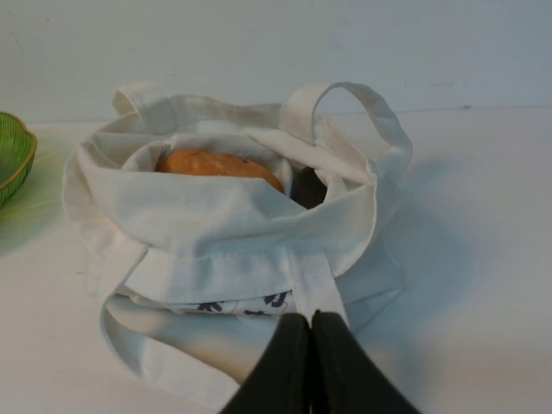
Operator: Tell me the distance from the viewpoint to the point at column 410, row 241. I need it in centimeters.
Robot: 41.2 centimeters
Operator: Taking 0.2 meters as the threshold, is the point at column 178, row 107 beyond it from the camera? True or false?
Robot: true
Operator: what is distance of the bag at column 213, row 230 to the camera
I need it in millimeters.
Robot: 283 millimeters
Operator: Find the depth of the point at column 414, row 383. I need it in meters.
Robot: 0.300 meters
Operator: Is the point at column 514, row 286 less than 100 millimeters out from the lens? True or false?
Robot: false
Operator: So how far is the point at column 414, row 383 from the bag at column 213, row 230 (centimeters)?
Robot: 14.6 centimeters
